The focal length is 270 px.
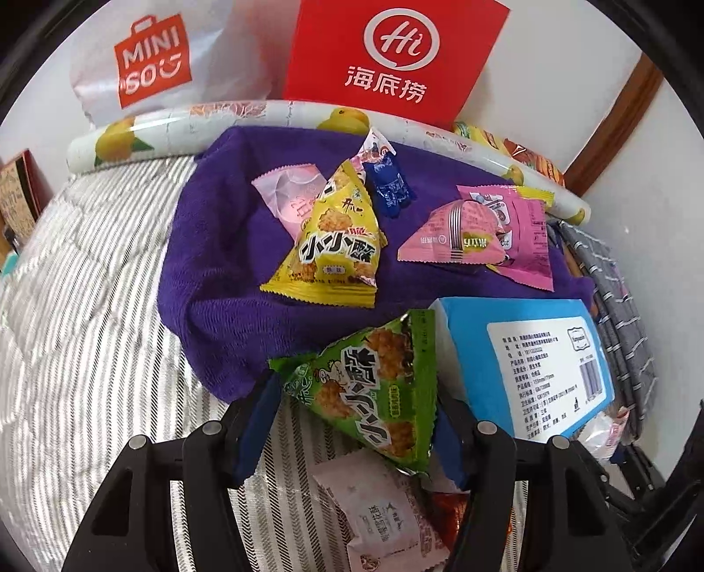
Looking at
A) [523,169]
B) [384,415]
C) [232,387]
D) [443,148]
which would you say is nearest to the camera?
[384,415]

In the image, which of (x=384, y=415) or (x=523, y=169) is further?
(x=523, y=169)

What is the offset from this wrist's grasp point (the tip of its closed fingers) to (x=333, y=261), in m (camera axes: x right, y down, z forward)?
(-0.006, -0.056, 0.000)

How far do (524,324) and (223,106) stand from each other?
11.69 inches

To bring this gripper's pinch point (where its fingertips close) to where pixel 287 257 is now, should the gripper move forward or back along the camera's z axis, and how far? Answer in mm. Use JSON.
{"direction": "forward", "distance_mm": 31}

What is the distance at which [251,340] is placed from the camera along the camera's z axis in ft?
0.374

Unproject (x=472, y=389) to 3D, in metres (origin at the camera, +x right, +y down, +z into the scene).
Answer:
(0.050, 0.033, 0.095)

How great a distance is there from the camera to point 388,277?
184mm

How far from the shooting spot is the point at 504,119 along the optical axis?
36.2 centimetres

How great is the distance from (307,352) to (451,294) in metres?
0.122

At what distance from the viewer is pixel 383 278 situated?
0.183 meters

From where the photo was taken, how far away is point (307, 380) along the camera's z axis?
11.4 centimetres

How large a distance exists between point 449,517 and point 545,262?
0.746 feet

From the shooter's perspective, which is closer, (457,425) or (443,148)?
(457,425)

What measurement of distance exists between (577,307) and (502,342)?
0.106 metres

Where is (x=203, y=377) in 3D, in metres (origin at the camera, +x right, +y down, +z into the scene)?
(-0.068, 0.034, 0.113)

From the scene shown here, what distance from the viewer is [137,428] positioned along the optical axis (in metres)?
0.100

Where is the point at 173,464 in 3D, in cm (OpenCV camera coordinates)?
(-5.3, 4.8, 5.9)

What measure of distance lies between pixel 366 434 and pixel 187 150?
0.291m

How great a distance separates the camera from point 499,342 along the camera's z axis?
0.351 feet

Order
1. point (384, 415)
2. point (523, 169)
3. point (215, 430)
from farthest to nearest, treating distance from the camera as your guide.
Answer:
point (523, 169) > point (384, 415) > point (215, 430)

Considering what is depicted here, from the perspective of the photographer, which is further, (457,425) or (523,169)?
(523,169)

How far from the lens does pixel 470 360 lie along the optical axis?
0.332 feet

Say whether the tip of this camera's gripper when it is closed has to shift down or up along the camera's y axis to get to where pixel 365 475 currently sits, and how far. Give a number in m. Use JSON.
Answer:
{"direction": "down", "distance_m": 0.042}

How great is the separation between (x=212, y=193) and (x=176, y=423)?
134 mm

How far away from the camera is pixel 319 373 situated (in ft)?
0.357

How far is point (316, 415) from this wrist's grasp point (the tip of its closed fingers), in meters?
0.027
